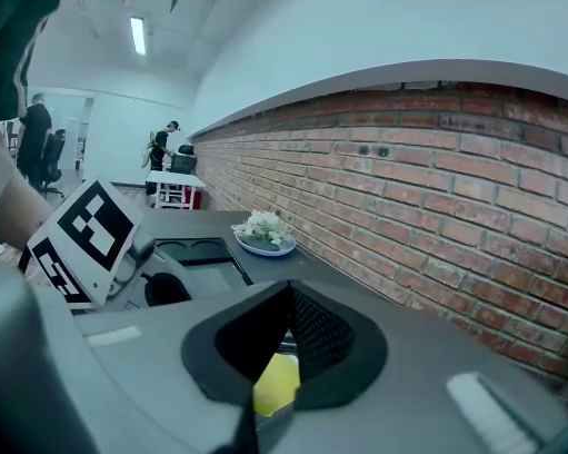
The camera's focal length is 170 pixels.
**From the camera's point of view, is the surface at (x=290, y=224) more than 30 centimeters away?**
yes

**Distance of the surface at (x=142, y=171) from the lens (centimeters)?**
322.5 centimeters or so.

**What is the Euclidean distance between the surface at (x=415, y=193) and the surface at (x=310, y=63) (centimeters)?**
Just about 63.8 centimeters.

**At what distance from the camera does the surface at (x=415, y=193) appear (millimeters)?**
I'd estimate 404 millimeters.

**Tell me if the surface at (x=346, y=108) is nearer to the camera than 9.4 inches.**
no

